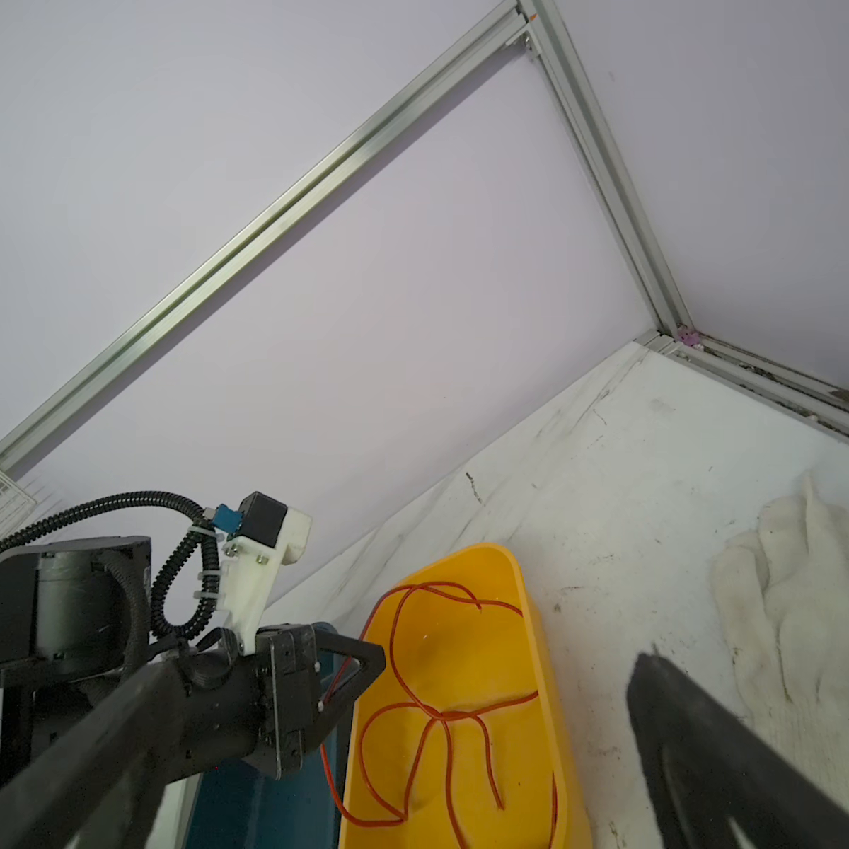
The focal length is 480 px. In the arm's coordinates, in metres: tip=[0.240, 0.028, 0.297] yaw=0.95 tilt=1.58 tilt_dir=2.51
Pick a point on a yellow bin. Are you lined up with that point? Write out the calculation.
Yellow bin: pixel (471, 659)
Where the gripper would land if lowered vertically: below the picture
Error right in the picture ≈ -0.124 m
Error up in the picture ≈ 0.231 m
Picture right, in the arm's axes = (cos(yaw), sin(yaw)) = (cos(0.95), sin(0.95)) = (0.582, 0.813)
Picture up, in the arm's axes = (-sin(yaw), cos(yaw)) = (-0.813, 0.582)
Move = error right · picture right + error up · picture up = -0.124 · (0.582, 0.813) + 0.231 · (-0.813, 0.582) = (-0.260, 0.034) m
New position = tip + move = (0.240, 0.028) + (-0.260, 0.034) = (-0.020, 0.062) m
Length of the move = √((-0.260)² + 0.034²) = 0.262 m
Lined up (within 0.02 m)? 0.262 ≥ 0.02, so no
